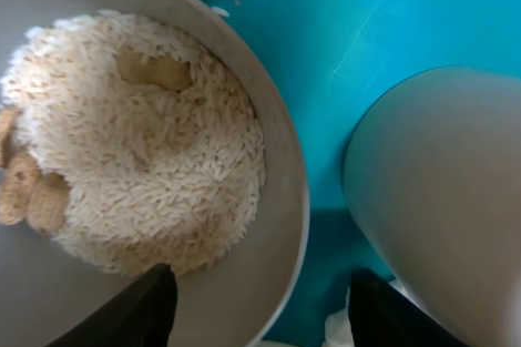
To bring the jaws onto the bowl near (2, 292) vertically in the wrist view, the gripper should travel 1.8 cm down.
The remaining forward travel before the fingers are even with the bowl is 1.3 cm.
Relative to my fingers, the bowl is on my left.
